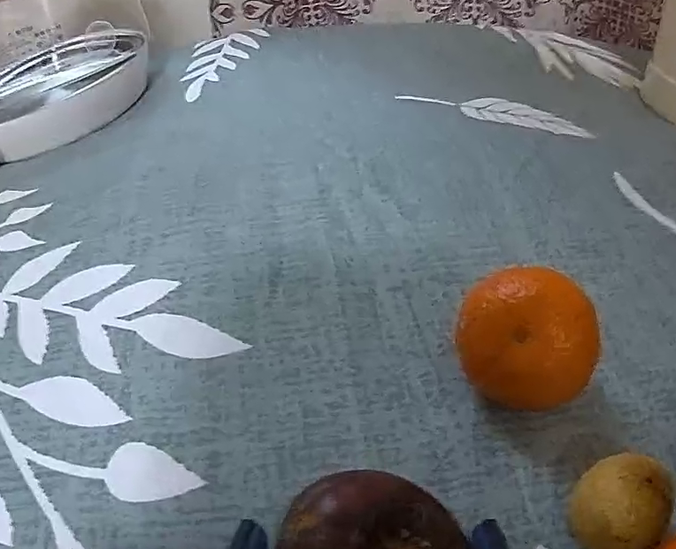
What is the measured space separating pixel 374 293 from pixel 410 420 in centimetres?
5.2

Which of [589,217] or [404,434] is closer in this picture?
[404,434]

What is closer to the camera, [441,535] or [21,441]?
[441,535]

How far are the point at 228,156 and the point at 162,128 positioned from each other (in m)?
0.067

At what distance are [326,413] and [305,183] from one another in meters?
0.120

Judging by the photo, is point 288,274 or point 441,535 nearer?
point 441,535

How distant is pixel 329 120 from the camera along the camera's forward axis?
0.287 m

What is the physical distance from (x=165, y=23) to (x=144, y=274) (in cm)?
41.6

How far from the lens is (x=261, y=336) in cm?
16.9

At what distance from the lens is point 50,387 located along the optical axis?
157mm

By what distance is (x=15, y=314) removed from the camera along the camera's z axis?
0.185 meters

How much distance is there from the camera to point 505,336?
131 mm

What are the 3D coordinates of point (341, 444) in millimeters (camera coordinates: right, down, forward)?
(1, 44, 138)

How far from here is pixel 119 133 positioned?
0.306m

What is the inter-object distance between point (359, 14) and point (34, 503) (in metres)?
0.502

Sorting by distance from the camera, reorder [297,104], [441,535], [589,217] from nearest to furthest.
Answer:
1. [441,535]
2. [589,217]
3. [297,104]

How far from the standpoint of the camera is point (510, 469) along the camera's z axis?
130mm

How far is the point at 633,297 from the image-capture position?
178 mm

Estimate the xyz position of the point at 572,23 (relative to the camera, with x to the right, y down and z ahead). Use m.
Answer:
(0.233, -0.277, 0.492)

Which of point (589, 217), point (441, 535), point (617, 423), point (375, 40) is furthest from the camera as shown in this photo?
point (375, 40)

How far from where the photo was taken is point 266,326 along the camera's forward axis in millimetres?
172

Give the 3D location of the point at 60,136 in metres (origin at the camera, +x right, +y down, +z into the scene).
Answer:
(-0.175, -0.096, 0.310)

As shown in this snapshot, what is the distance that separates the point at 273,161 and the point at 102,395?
141mm
